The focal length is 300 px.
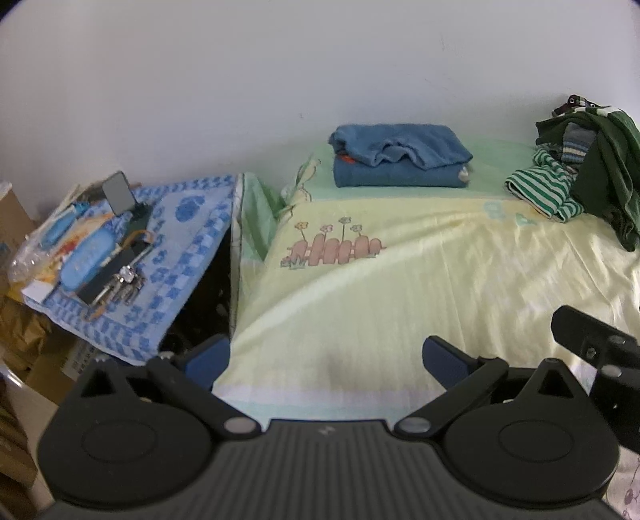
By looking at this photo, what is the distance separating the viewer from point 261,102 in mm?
540

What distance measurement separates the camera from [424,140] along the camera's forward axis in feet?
1.56

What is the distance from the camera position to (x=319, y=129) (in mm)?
579

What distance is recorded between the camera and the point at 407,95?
505 mm

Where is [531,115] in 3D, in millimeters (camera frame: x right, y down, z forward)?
(440, -326, 474)

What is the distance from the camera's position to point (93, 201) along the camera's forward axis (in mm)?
667

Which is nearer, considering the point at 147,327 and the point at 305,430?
the point at 305,430

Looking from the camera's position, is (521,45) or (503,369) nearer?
(503,369)

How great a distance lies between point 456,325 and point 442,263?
8.8 cm

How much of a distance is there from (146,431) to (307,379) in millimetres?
216

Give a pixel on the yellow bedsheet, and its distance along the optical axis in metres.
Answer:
(401, 288), 0.316 metres

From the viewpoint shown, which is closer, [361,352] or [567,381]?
[567,381]

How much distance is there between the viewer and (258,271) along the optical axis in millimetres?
530

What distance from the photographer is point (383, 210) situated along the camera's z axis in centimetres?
41.7

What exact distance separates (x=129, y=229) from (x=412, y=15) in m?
0.71

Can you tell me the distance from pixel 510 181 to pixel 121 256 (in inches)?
26.96

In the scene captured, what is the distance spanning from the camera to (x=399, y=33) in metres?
0.41

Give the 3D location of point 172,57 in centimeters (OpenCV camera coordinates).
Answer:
(-33.2, -44.5, 45.5)
